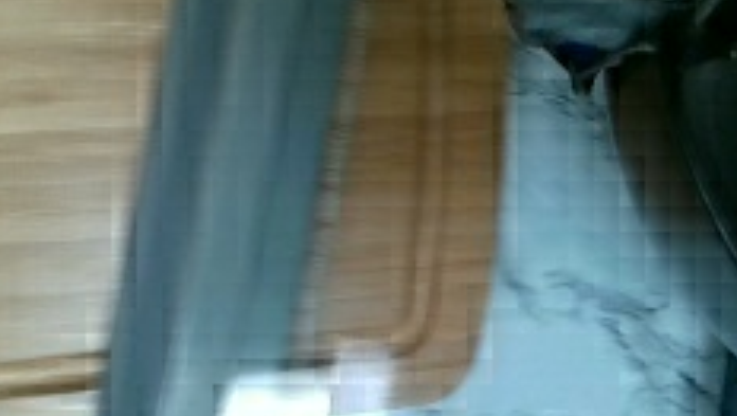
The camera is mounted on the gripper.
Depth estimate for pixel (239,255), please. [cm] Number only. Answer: 21.2
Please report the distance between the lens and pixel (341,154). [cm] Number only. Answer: 27.2
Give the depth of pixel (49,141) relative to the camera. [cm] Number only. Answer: 27.3
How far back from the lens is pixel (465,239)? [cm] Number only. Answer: 27.7
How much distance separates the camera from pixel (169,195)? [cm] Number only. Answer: 25.6
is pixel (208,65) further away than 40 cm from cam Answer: nope
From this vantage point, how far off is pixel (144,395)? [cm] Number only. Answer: 24.1
